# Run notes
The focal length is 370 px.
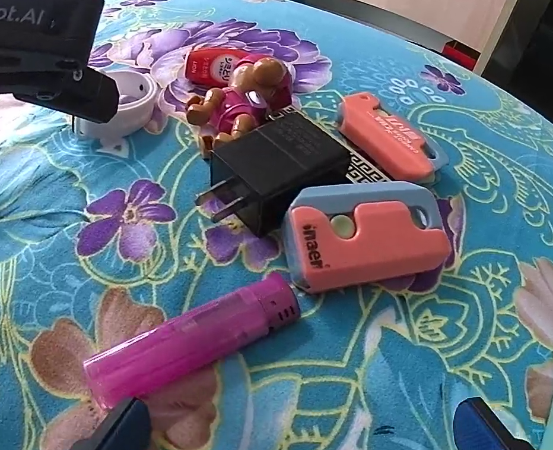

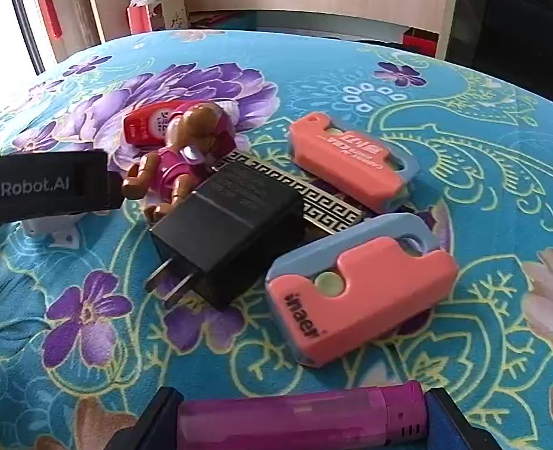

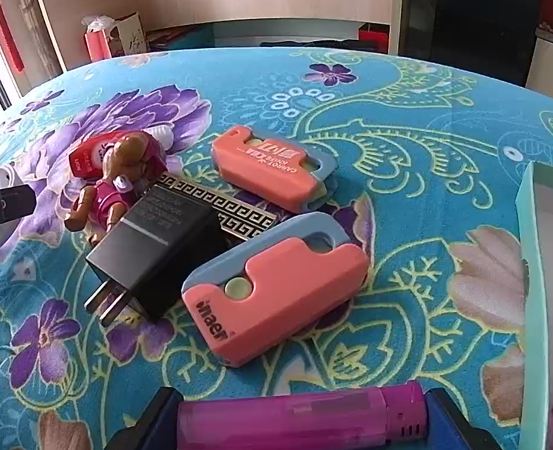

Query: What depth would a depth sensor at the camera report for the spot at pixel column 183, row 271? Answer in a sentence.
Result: That's 0.15 m.
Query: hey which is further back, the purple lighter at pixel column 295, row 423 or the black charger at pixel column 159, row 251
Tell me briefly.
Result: Looks like the black charger.
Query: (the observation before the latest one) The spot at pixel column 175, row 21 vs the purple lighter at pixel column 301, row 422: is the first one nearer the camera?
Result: no
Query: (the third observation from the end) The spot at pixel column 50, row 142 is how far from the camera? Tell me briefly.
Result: Estimated at 0.19 m.
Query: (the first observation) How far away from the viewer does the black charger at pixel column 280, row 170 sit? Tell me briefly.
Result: 0.15 m or so.
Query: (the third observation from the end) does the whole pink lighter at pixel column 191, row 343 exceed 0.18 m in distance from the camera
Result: no
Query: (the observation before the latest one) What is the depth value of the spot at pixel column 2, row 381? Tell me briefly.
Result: 0.12 m from the camera.
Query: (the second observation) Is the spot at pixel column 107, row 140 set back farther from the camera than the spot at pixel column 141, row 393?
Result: yes
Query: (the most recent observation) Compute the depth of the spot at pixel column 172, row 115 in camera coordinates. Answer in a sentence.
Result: I'd say 0.28 m.
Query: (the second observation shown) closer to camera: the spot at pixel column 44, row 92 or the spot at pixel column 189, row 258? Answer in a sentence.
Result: Pretty sure it's the spot at pixel column 189, row 258.
